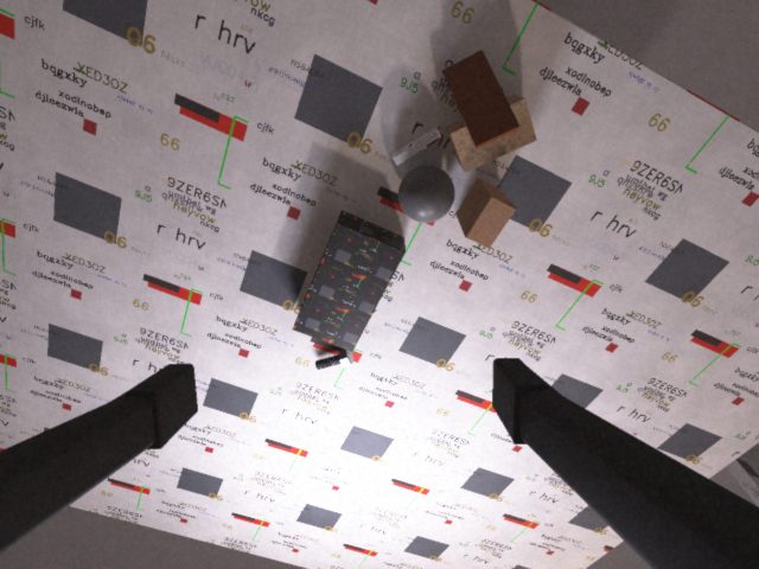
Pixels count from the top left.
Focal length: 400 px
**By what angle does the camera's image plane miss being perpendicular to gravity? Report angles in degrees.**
29 degrees.

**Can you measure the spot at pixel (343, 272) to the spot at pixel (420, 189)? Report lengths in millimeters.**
145 mm.

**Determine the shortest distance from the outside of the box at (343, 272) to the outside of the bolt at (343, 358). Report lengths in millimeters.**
27 mm.

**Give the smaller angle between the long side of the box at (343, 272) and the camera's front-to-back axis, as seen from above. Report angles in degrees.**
21 degrees.

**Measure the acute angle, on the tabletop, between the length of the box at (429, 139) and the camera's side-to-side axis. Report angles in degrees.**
31 degrees.

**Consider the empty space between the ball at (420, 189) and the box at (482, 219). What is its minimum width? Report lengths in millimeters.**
20 mm.

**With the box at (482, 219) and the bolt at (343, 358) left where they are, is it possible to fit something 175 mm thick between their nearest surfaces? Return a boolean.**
True

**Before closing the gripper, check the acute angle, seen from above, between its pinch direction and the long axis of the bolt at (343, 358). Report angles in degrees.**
18 degrees.

